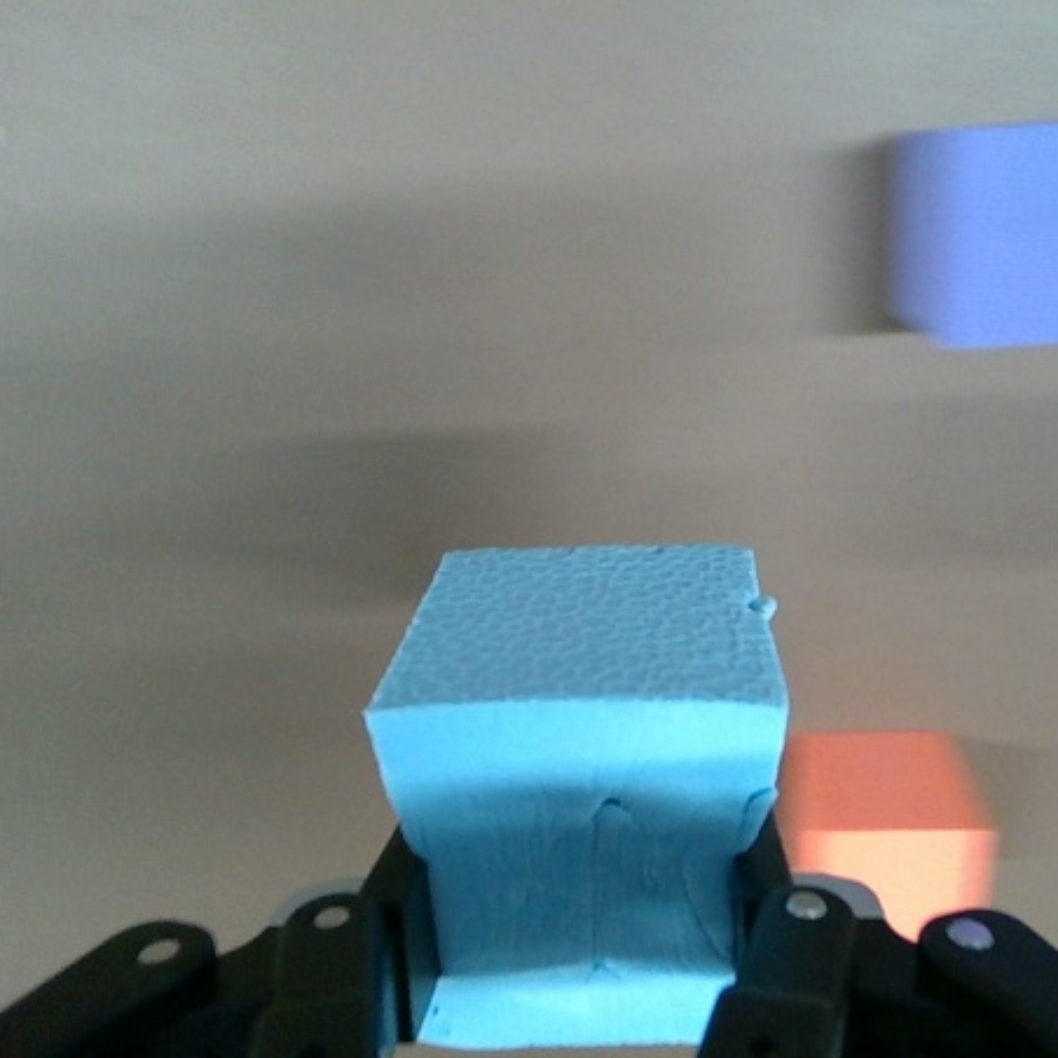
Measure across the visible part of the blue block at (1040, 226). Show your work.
Real size ≈ 6.0 cm
Opposite edges: (1035, 125), (1047, 343)
Size in the image = √((1047 − 1035)² + (343 − 125)²) = 218 px
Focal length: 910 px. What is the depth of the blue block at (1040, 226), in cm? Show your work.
Depth = focal length × real size / size in the image = 910 × 6.0 / 218 = 25.0 cm
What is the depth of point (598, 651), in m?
0.140
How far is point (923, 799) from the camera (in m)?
0.357
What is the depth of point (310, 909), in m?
0.116
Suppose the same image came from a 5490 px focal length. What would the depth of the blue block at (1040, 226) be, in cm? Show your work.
Depth = focal length × real size / size in the image = 5490 × 6.0 / 218 = 151.1 cm
